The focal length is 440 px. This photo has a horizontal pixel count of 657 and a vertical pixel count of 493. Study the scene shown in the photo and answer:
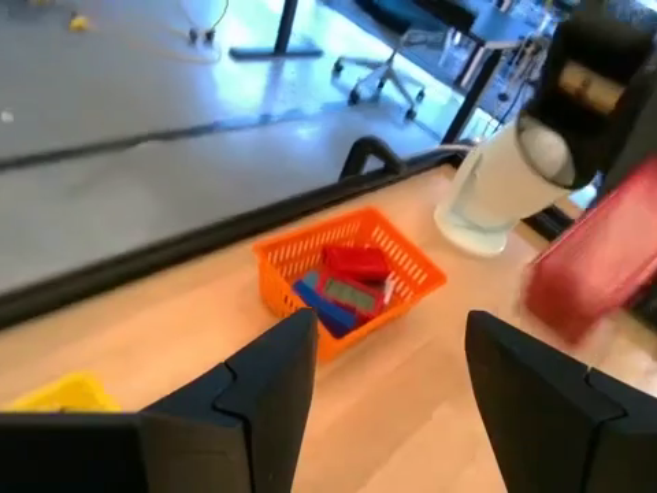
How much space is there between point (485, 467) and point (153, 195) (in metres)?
1.61

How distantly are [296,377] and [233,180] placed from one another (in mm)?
1908

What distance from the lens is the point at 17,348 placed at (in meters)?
0.31

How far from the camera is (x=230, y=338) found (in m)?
0.37

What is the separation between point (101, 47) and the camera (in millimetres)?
2356

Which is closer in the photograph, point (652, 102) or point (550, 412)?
point (550, 412)

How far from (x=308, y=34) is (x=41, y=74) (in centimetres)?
193.7

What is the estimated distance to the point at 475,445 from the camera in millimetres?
364

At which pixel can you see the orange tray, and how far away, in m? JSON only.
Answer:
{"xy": [346, 274], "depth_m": 0.420}

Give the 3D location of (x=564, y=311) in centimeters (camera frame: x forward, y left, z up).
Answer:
(13.3, -7.3, -2.0)

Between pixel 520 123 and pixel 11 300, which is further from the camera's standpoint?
pixel 520 123

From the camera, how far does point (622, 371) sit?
48.7 centimetres

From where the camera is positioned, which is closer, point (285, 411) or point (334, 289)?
point (285, 411)

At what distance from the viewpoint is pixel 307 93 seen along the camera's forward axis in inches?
106.91

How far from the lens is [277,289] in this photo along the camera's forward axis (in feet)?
1.22

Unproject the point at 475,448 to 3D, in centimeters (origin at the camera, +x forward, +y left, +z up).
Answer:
(36.3, -12.4, -17.0)

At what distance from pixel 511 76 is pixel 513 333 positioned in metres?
2.39

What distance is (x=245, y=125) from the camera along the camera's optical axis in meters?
2.26
